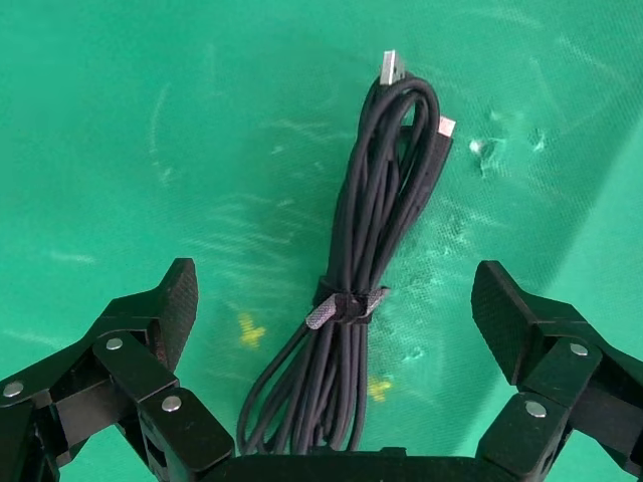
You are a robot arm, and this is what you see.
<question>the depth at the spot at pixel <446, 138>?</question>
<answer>Roughly 18.7 cm from the viewpoint.</answer>
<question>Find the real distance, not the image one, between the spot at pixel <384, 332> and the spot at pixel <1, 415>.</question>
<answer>Estimated: 17.0 cm.</answer>
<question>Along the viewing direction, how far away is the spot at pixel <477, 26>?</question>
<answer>Around 19.3 cm.</answer>
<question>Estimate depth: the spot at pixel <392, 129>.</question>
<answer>It's about 17.1 cm away.</answer>
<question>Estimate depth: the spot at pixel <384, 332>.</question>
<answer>The depth is 22.3 cm.</answer>
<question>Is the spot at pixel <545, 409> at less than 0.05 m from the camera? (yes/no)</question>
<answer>no</answer>
